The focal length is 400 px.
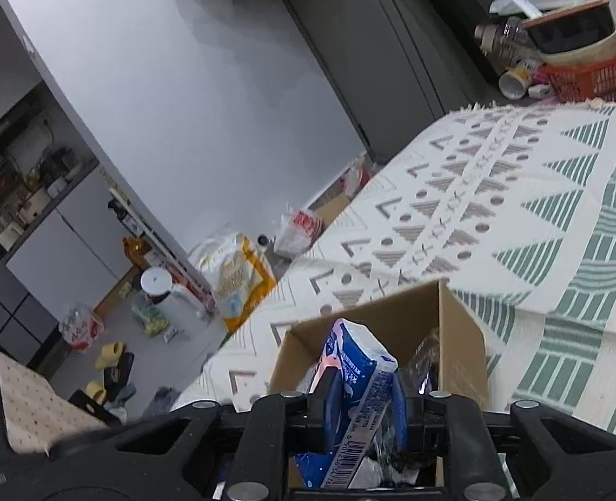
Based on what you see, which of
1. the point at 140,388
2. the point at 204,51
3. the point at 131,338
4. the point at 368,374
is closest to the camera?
the point at 368,374

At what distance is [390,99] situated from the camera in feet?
4.814

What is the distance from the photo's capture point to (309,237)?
146.6 cm

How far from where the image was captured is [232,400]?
45.3 cm

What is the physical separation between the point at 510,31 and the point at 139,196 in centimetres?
117.3

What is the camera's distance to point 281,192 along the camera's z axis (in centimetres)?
156.2

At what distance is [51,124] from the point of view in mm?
2308

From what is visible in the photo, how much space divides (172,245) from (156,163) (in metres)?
0.310

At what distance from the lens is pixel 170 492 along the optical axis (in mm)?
53

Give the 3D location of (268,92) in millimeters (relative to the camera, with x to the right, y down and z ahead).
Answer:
(-165, -604, 1474)

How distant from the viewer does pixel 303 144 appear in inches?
62.80

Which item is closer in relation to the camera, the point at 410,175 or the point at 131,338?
the point at 410,175

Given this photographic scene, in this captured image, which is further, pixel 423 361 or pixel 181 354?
pixel 181 354

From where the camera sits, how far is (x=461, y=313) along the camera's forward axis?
0.278 metres

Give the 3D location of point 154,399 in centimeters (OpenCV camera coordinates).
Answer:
(-58.7, 53.5, 136.4)

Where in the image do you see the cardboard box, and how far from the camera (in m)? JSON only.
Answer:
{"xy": [455, 334], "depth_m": 0.254}

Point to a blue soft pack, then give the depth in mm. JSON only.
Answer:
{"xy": [356, 376], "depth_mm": 130}

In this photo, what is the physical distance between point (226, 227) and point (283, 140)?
420 mm

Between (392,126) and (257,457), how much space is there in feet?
5.348
